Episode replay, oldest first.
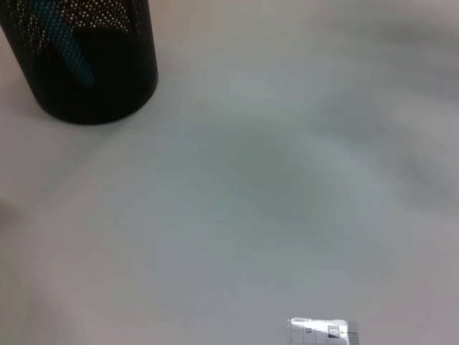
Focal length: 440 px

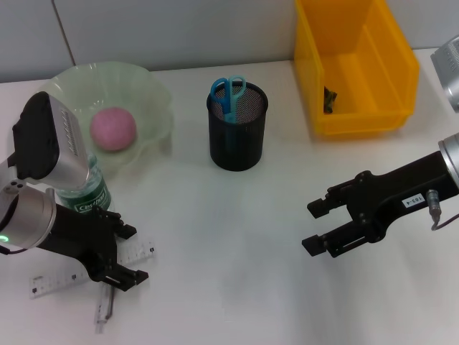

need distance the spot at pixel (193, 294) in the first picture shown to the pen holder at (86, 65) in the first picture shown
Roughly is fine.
5 in.
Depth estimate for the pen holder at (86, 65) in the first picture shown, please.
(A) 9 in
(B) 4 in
(A)
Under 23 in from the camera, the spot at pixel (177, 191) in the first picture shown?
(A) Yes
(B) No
(A)
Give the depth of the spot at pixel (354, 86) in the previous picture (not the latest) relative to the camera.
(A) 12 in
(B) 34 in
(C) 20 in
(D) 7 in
(A)
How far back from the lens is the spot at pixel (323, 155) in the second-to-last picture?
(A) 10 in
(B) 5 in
(A)
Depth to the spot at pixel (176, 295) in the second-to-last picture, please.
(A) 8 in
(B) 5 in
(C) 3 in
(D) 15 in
(A)
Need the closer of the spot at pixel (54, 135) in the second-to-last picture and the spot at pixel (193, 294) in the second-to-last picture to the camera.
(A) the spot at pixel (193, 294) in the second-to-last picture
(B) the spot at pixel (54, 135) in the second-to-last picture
(A)
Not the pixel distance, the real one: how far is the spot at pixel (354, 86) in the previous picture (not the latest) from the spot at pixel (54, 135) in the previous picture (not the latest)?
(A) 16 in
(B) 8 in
(B)
